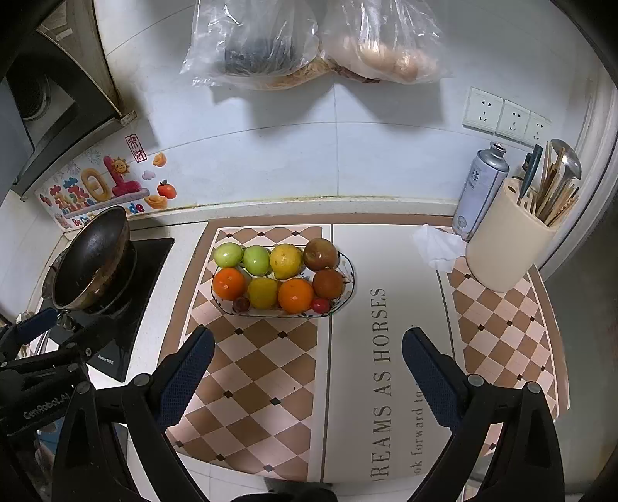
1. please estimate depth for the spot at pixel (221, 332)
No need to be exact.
Estimated at 16 in.
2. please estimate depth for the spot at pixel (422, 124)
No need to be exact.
Estimated at 15 in.
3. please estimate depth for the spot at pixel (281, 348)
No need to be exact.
Estimated at 15 in.
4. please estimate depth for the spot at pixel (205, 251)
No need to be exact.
Estimated at 21 in.
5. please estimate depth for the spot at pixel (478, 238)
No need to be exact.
Estimated at 16 in.
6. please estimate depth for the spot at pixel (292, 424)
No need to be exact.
Estimated at 12 in.
